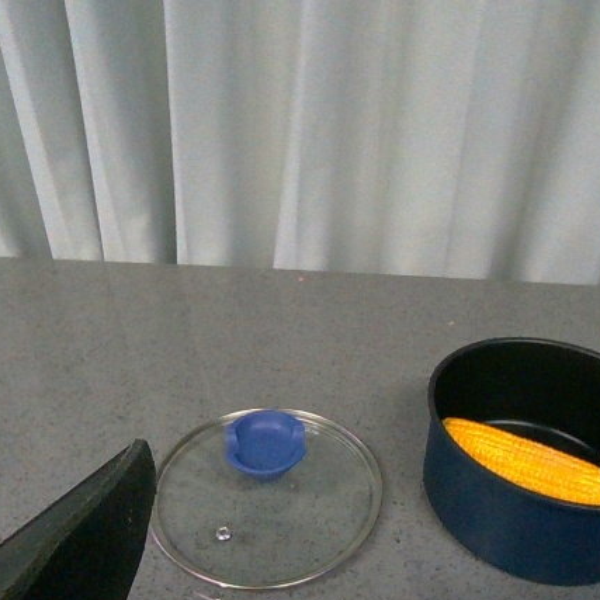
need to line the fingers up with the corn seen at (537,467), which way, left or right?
Right!
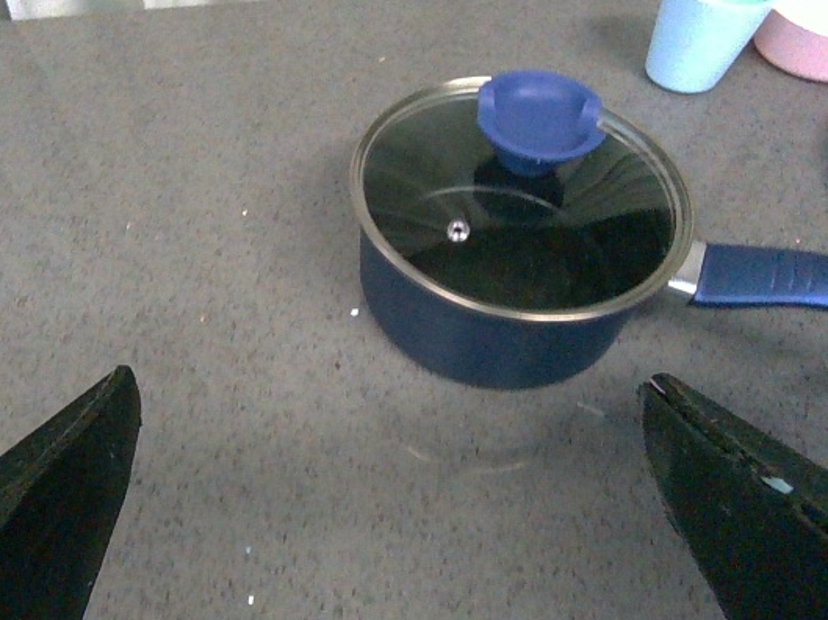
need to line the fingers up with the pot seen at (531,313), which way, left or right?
Right!
